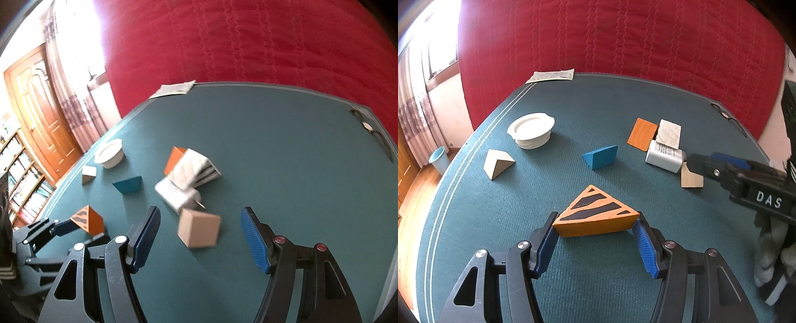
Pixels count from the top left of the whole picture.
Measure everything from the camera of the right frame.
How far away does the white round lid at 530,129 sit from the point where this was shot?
180 millimeters
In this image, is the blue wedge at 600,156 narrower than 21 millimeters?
No
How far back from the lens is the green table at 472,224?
112 millimeters
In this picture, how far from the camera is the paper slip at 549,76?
388 millimeters
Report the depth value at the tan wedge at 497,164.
146 millimeters
